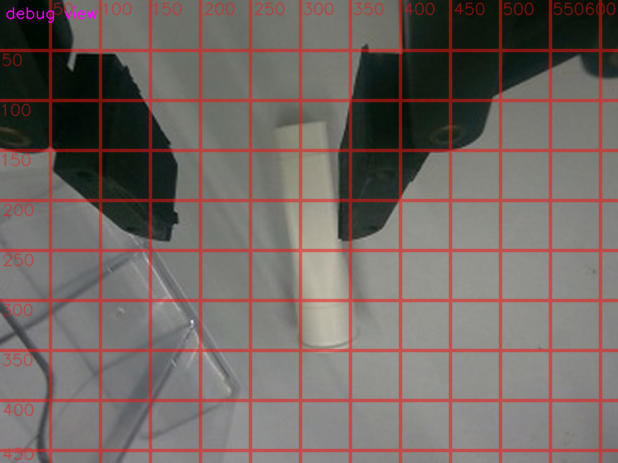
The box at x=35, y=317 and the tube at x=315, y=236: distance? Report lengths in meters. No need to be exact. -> 0.13
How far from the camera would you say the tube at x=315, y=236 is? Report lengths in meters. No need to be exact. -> 0.16
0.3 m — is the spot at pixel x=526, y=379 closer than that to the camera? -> yes
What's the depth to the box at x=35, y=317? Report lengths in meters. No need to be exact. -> 0.19
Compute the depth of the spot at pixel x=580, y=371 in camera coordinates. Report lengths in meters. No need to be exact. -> 0.20
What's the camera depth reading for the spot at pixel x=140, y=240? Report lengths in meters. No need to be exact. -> 0.18
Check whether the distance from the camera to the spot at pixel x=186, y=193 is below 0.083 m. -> no
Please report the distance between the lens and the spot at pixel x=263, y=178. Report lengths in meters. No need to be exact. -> 0.18
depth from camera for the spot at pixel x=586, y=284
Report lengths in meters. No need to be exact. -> 0.19
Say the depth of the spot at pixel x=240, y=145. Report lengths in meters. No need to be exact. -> 0.17
